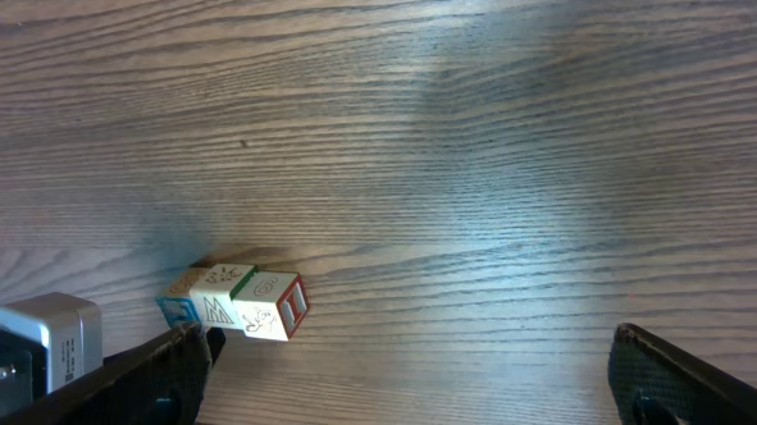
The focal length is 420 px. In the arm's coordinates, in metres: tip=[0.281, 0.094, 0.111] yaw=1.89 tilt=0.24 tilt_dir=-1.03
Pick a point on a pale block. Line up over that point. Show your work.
Pale block: pixel (220, 283)
Where the gripper would land: (467, 152)
Gap right in the picture ≈ -0.142 m
Gap up in the picture ≈ -0.092 m
Picture right, in the arm's axes = (cos(yaw), sin(yaw)) = (cos(1.89), sin(1.89)) = (-0.314, 0.949)
Picture up, in the arm's axes = (-sin(yaw), cos(yaw)) = (-0.949, -0.314)
Move = gap right × picture right + gap up × picture up = -0.142 × (-0.314, 0.949) + (-0.092) × (-0.949, -0.314) = (0.132, -0.106) m
New position = tip + move = (0.281, 0.094) + (0.132, -0.106) = (0.413, -0.012) m
Distance to move = √(0.132² + (-0.106)²) = 0.169 m
Already lined up (within 0.02 m)? 0.169 ≥ 0.02, so no
